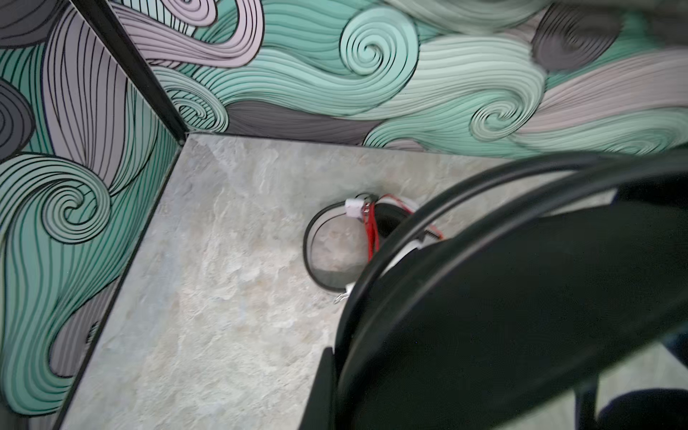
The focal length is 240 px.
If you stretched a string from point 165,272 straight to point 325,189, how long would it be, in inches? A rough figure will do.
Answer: ~13 inches
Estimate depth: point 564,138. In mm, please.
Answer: ~532 millimeters
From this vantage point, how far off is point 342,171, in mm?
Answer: ~539 millimeters
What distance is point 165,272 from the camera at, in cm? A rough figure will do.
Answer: ~44 centimeters
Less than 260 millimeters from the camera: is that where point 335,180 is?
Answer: no
